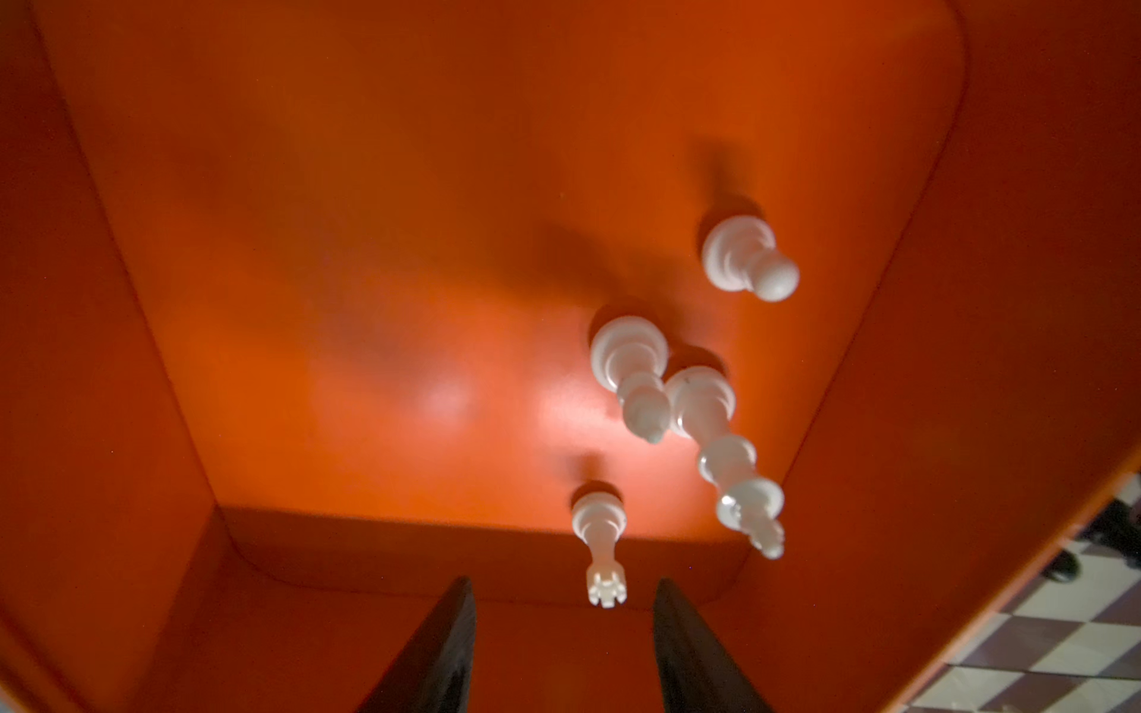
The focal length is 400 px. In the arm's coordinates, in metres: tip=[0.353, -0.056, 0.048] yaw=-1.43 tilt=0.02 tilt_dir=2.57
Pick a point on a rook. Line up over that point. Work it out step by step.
Rook: at (599, 542)
Where the gripper would land: (560, 480)
Offset right in the image ≈ 0.012 m
Offset up in the image ≈ -0.011 m
Image right, in the arm's axes = (cos(yaw), sin(yaw)) = (cos(-1.43), sin(-1.43)) = (0.140, -0.990)
Image up, in the arm's axes = (-sin(yaw), cos(yaw)) = (0.990, 0.140)
Move = offset right * image right + offset up * image up = 0.012 * (0.140, -0.990) + (-0.011) * (0.990, 0.140) = (-0.009, -0.013) m
Goal = tip + move = (0.353, -0.056) + (-0.009, -0.013) = (0.344, -0.069) m
Length of the move = sqrt((-0.009)^2 + (-0.013)^2) = 0.016 m
Already lined up (within 0.02 m)? 0.016 < 0.02, so yes
